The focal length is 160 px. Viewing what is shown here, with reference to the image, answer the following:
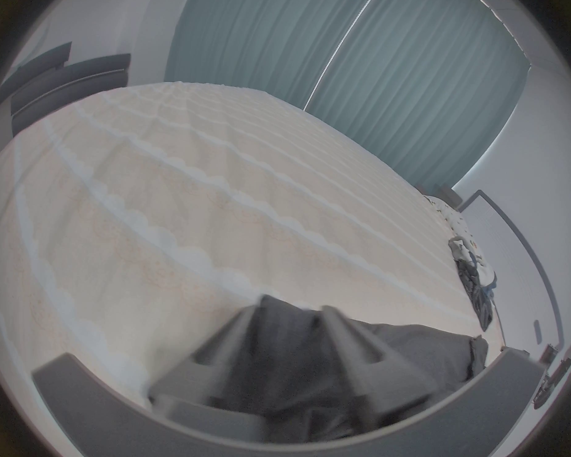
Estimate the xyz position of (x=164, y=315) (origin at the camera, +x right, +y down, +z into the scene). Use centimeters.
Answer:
(-6.6, 4.7, 6.8)

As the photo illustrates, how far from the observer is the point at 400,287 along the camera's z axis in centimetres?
17.1

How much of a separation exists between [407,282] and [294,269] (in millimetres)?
179

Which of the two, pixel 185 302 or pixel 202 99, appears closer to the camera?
pixel 185 302

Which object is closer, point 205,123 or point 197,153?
point 197,153

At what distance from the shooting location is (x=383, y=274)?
0.559 ft

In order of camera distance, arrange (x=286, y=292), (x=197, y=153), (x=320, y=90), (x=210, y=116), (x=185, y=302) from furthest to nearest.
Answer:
(x=320, y=90) > (x=210, y=116) > (x=197, y=153) > (x=286, y=292) > (x=185, y=302)

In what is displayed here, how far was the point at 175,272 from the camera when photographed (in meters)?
0.09

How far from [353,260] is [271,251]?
0.309 feet

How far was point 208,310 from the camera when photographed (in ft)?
0.27

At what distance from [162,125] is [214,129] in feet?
0.27

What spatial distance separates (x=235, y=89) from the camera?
1.991ft

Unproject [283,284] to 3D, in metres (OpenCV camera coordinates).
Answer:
(-0.001, 0.041, 0.113)

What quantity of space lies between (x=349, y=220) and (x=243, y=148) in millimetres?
183

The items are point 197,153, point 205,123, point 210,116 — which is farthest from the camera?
point 210,116

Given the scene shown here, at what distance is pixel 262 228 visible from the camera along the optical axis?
0.14 metres

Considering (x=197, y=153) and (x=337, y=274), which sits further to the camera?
(x=197, y=153)

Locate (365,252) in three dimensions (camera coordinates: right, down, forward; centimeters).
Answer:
(9.9, 2.9, 18.3)

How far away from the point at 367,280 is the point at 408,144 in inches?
63.92

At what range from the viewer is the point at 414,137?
105.3cm

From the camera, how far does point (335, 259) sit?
15.2 centimetres

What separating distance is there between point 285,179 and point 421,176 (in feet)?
5.90

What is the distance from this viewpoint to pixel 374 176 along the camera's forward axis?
48.5cm
